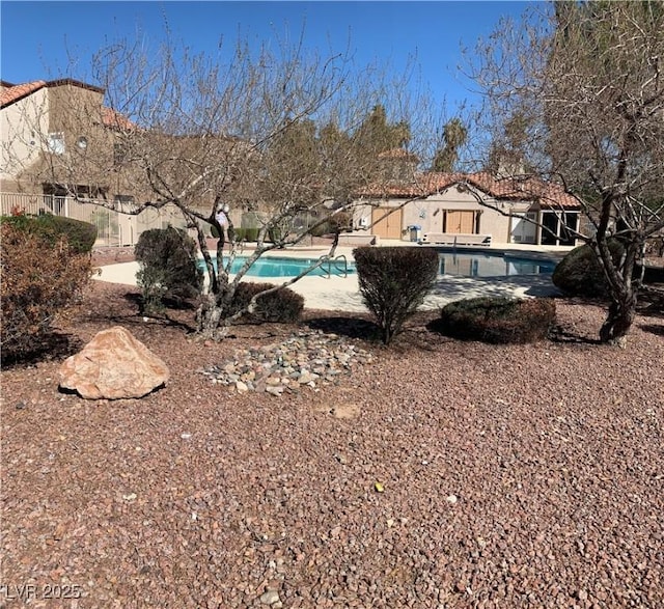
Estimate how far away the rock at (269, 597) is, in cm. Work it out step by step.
Opposite edges: (259, 598), (279, 598)
Actual size ≈ 9.5 cm
Apparent size = 279 − 259 = 20 px
Focal length ≈ 550 px
Depth = focal length × actual size ÷ apparent size = 550 × 9.5 ÷ 20 = 261.2 cm
